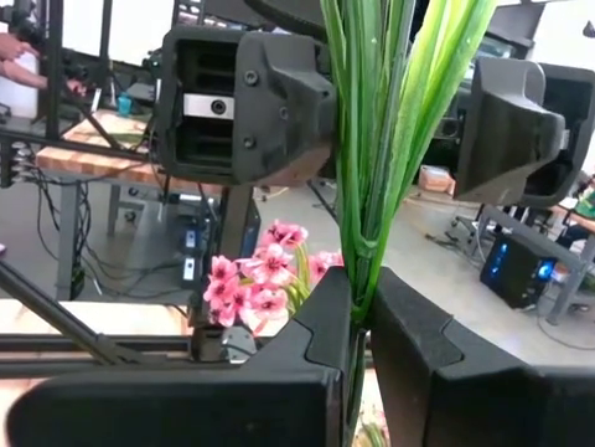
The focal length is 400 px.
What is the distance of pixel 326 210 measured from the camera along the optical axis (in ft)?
14.097

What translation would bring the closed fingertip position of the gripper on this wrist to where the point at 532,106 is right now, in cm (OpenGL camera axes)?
(5.5, 5.4, -1.3)

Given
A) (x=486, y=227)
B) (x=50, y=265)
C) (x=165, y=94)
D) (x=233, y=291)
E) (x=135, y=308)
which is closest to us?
(x=165, y=94)

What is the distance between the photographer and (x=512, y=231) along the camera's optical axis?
3.387 metres

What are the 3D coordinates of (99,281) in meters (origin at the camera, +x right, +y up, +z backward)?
(-0.950, -0.277, -2.018)

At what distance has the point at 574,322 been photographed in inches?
121.27

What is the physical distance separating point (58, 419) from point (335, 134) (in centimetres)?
8.3

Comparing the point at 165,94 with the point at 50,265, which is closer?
the point at 165,94

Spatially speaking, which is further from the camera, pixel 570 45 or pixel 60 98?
pixel 570 45

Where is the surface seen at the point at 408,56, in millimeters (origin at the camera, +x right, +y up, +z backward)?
(27, 41, -96)

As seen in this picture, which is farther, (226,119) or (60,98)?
(60,98)

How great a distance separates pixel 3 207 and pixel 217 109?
2827mm

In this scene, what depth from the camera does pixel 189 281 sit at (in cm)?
220.9

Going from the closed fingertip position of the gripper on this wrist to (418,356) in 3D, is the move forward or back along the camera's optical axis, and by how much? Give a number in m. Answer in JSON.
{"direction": "back", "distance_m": 0.046}

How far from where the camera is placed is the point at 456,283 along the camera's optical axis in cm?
331.9

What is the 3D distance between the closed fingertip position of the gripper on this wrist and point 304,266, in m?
0.304

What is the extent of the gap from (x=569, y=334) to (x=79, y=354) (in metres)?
3.342

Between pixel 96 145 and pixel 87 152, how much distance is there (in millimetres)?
39

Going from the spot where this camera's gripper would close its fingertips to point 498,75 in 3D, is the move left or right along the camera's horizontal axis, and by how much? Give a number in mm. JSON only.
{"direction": "right", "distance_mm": 58}

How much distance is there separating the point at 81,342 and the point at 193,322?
157 millimetres

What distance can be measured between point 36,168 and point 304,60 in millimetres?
1736

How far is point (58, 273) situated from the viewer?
1.617 m

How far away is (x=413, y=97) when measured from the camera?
0.317 feet

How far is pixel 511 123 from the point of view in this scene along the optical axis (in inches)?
4.94

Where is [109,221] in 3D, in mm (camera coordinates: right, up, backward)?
(-1193, 14, -2663)

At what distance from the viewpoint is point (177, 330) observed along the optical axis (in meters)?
0.762

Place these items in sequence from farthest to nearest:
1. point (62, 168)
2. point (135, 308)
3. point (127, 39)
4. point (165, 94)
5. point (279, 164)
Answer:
1. point (127, 39)
2. point (62, 168)
3. point (135, 308)
4. point (165, 94)
5. point (279, 164)
